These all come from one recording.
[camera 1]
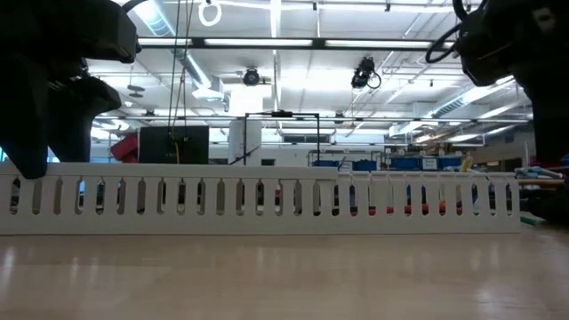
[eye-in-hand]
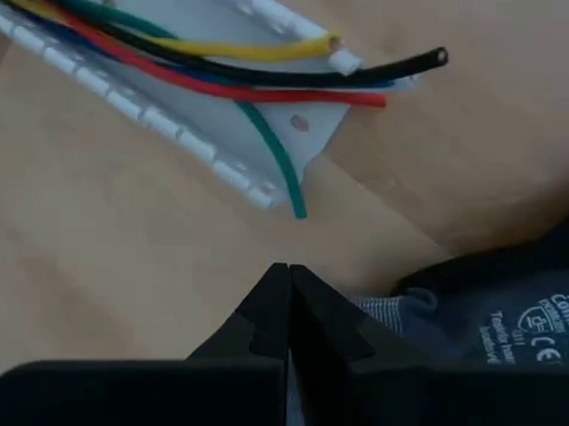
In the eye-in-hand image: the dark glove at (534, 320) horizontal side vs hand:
right
